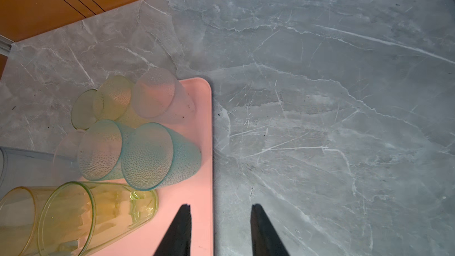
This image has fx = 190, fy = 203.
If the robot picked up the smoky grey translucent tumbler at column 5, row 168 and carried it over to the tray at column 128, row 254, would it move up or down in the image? Down.
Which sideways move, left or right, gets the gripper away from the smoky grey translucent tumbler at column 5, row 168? Right.
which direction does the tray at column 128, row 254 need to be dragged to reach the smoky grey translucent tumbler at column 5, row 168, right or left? Left.
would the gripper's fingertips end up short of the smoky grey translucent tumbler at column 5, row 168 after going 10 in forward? No.
